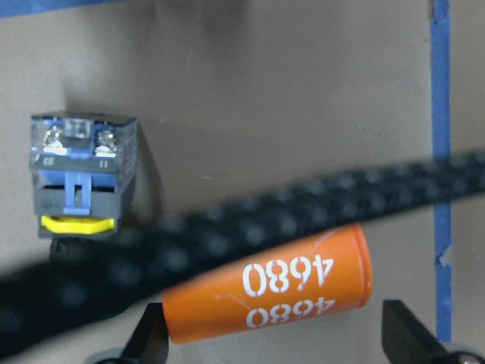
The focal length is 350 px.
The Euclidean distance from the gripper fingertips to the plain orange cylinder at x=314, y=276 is 36 millimeters.
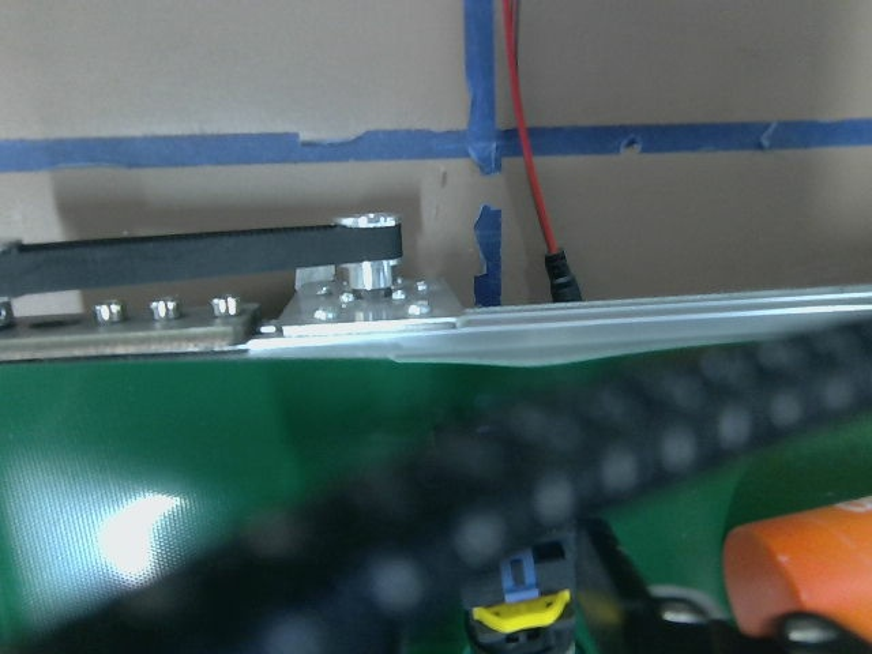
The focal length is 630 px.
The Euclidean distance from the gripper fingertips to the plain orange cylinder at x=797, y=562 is 77 millimeters.
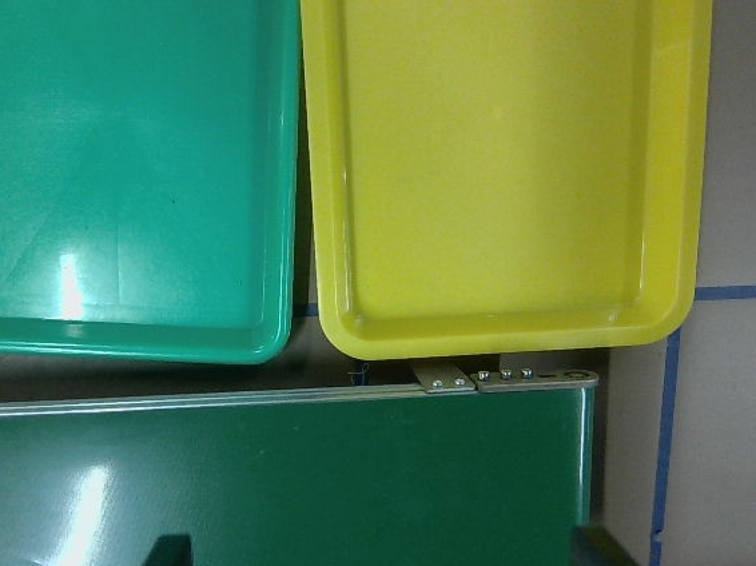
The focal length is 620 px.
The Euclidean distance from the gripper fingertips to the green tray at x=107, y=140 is 367 millimeters.
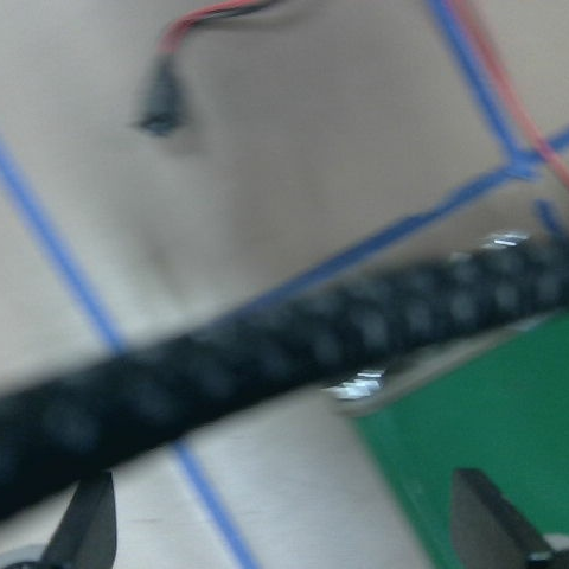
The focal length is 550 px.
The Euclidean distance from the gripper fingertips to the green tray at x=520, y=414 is 132 millimeters.
